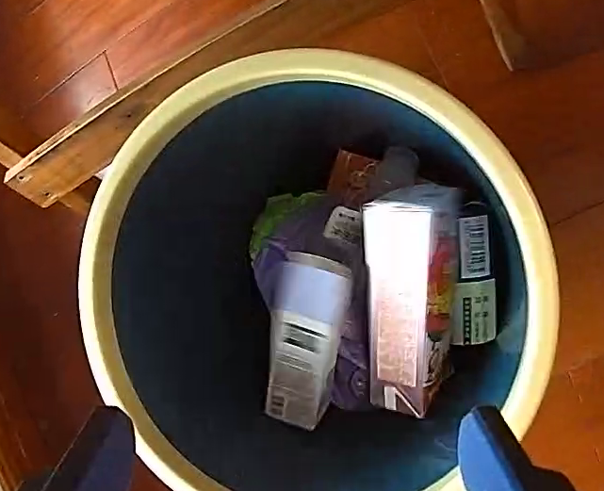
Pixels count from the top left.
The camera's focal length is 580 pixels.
<question>What depth would a depth sensor at the camera report for the spot at pixel <7, 40>? Give it in cm. Tell me briefly.</question>
<answer>I'd estimate 64.9 cm.</answer>
<question>I'm checking: the spot at pixel <308, 441> further than 60 cm from the camera? Reply YES or NO.</question>
<answer>NO</answer>
<question>Need the farther of the spot at pixel <437, 4> and the spot at pixel <228, 425> from the camera. Tell me briefly.</question>
<answer>I think the spot at pixel <437, 4>.</answer>
<question>Pick the nearer of the spot at pixel <261, 32> and the spot at pixel <56, 274>. Tell me briefly.</question>
<answer>The spot at pixel <261, 32> is in front.</answer>
<question>How far off is the spot at pixel <42, 64> from whoever took this picture? Give it in cm. Tell me briefly.</question>
<answer>I'd say 62.7 cm.</answer>
<question>Measure the straight-line distance from the spot at pixel <56, 274> to the spot at pixel <261, 32>. Give it in cm. Tell me briefly.</question>
<answer>Looks like 41.3 cm.</answer>
